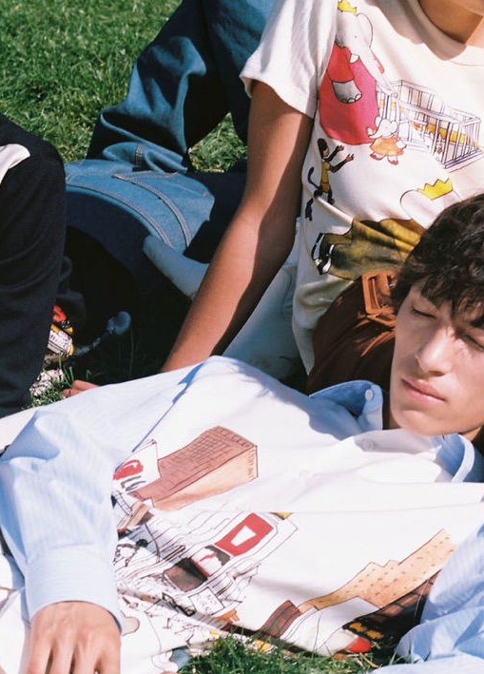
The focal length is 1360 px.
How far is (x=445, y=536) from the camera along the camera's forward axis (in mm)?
2502

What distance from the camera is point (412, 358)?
258cm

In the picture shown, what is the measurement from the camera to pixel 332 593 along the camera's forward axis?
97.6 inches

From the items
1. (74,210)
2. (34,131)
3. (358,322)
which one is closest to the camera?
(358,322)

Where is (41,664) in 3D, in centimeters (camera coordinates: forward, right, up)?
(221, -32, -53)

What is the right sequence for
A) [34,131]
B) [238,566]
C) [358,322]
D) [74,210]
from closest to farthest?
1. [238,566]
2. [358,322]
3. [74,210]
4. [34,131]

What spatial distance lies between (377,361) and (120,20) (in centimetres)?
334

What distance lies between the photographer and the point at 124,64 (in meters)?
5.39

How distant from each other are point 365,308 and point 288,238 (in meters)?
0.37

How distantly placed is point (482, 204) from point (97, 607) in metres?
1.09

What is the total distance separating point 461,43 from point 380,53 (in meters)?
0.20

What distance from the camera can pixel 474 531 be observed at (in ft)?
8.23

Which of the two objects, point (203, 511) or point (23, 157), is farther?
point (23, 157)

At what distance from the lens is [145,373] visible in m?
3.80

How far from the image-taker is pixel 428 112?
318 cm

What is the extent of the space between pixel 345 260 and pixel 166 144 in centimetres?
131

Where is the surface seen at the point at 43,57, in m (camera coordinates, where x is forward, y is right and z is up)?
(5.39, -0.80, 1.12)

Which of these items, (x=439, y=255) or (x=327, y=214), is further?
(x=327, y=214)

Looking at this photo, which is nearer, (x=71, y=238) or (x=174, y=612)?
(x=174, y=612)

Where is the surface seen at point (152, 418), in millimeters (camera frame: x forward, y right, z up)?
(2632, -173, -158)

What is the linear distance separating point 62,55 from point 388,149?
2551mm

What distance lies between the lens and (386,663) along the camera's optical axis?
2.60 metres

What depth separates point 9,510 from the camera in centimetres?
246
